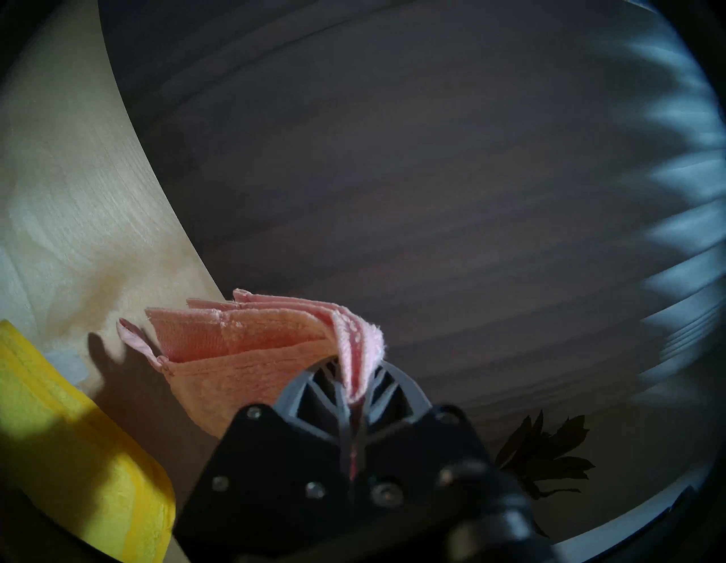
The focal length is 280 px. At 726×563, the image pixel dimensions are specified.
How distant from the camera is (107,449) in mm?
136

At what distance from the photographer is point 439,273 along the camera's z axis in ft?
2.96

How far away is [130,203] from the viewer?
0.25m

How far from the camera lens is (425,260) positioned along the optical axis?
0.89 meters

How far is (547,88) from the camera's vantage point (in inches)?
25.26

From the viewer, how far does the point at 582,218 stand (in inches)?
31.24

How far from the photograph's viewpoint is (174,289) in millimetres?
283

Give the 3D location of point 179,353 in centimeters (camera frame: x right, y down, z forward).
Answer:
(-11.6, 4.7, 16.7)

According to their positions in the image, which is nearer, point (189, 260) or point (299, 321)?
point (299, 321)

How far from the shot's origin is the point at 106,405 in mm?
178

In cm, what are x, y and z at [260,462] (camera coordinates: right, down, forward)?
(-2.3, 4.3, 6.0)

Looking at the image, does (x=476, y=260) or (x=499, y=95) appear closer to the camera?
(x=499, y=95)

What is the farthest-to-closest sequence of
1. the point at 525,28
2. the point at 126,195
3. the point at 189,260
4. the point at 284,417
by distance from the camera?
the point at 525,28, the point at 189,260, the point at 126,195, the point at 284,417

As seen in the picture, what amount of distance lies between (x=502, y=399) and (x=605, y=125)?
3.617 feet

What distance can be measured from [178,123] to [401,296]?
88.9 centimetres

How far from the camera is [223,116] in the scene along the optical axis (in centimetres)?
72.2

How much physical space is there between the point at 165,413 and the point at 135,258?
5.95 inches

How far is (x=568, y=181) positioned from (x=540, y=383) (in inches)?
32.65

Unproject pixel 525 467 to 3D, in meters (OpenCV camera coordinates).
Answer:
(0.680, 0.764, 0.980)

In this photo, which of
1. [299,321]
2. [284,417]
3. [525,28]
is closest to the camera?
[284,417]

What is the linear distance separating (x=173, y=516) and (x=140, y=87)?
1.06 m

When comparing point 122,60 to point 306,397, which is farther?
point 122,60

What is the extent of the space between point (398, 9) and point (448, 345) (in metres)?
1.06
